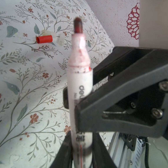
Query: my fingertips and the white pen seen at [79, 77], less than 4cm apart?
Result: no
